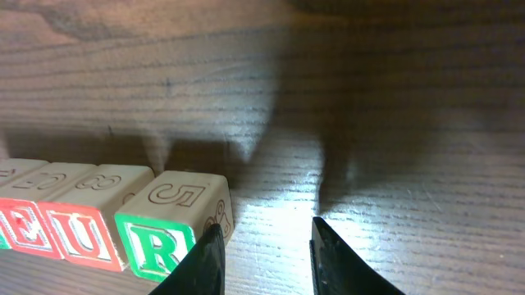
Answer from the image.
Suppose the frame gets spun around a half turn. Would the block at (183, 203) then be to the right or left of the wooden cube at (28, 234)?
left
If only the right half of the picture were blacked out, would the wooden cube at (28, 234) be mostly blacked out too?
no
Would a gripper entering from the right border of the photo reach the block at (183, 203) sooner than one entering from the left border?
no
